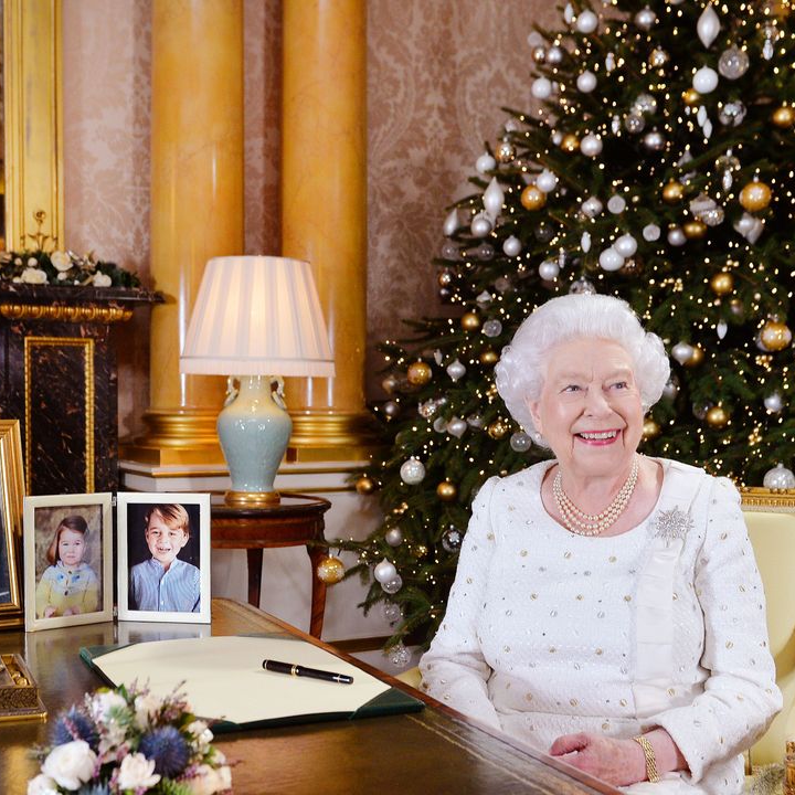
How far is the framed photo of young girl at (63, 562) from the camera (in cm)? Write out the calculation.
Opposite edges: (67, 495), (69, 626)
Real size across the view ≈ 21.0 cm
Apparent size = √((69 - 67)² + (626 - 495)²) = 131 px
Focal length ≈ 1100 px
Distance from the camera = focal length · real size / apparent size = 1100 · 21.0 / 131 = 176.3 cm
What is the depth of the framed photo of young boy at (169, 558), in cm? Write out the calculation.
Opposite edges: (163, 493), (163, 622)
Real size across the view ≈ 21.0 cm
Apparent size = 622 - 493 = 129 px
Distance from the camera = focal length · real size / apparent size = 1100 · 21.0 / 129 = 179.1 cm
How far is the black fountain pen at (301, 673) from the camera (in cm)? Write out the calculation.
Opposite edges: (261, 664), (354, 681)
Real size across the view ≈ 12.5 cm
Apparent size = √((354 - 261)² + (681 - 664)²) = 95 px
Distance from the camera = focal length · real size / apparent size = 1100 · 12.5 / 95 = 144.7 cm
